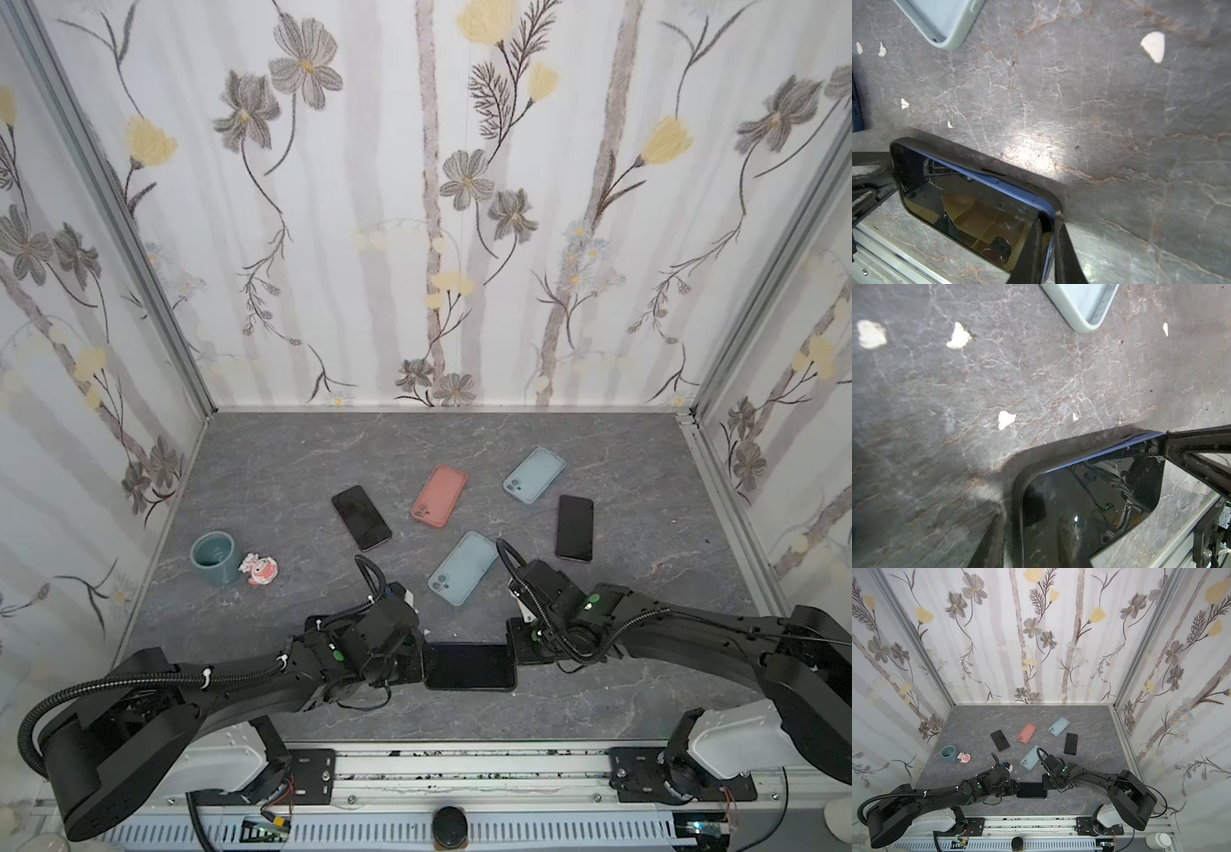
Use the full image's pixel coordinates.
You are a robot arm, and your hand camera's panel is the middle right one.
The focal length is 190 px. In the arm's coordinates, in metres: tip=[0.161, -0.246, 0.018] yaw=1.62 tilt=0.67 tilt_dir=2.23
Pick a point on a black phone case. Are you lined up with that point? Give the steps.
Black phone case: at (1018, 492)
Where the gripper would land if lowered vertically: (1027, 522)
Error right in the picture: about -0.004 m
Error up in the picture: about 0.015 m
Picture right, in the arm's axes = (cos(yaw), sin(yaw)) = (cos(1.62), sin(1.62)) = (-0.049, 0.999)
Picture up, in the arm's axes = (-sin(yaw), cos(yaw)) = (-0.999, -0.049)
Move = error right * picture right + error up * picture up = -0.004 * (-0.049, 0.999) + 0.015 * (-0.999, -0.049) = (-0.015, -0.005) m
New position = tip + move = (0.161, -0.246) + (-0.015, -0.005) = (0.146, -0.251) m
Length of the move = sqrt((-0.015)^2 + (-0.005)^2) = 0.016 m
Lined up (within 0.02 m)? 0.016 < 0.02, so yes
